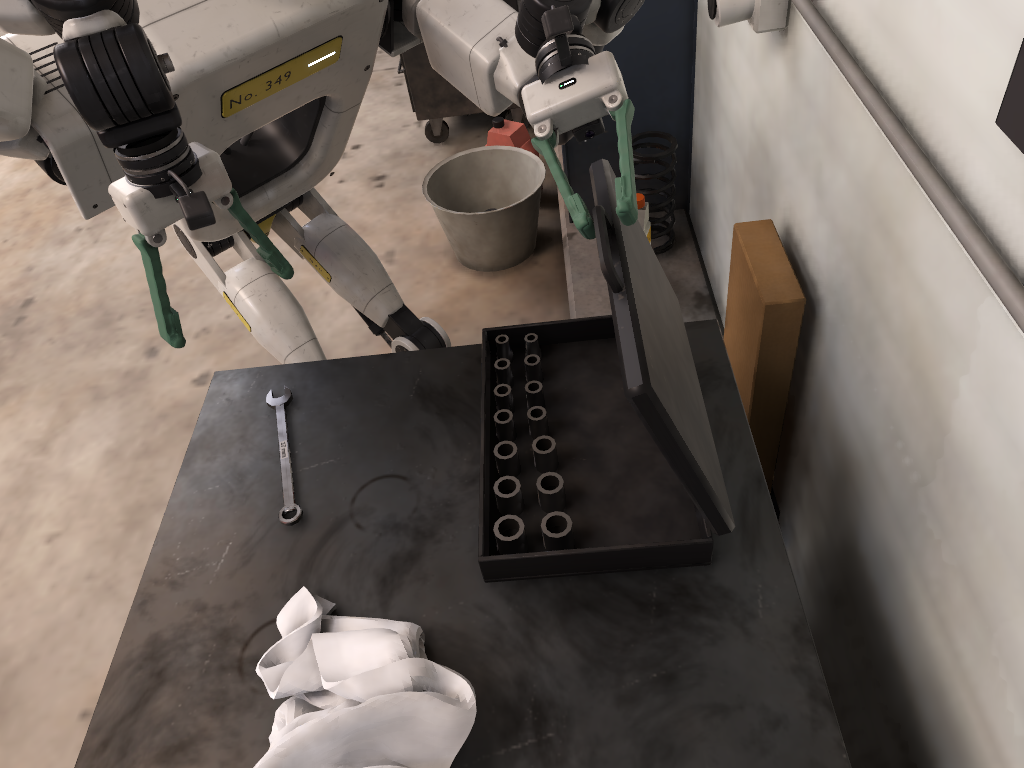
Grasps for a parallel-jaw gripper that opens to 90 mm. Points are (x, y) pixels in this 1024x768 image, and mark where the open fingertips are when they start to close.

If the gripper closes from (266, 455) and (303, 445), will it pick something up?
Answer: Yes

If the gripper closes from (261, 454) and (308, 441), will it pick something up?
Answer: Yes

